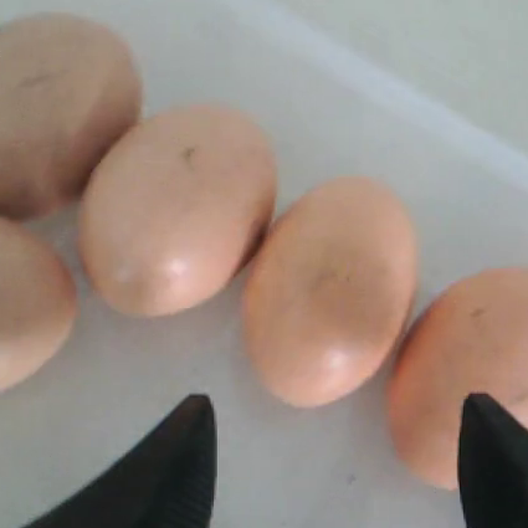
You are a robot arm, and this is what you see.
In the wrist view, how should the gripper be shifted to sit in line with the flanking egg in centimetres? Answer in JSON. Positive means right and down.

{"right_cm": -3.8, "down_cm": -3.8}

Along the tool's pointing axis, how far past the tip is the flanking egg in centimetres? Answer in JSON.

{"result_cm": 3.4}

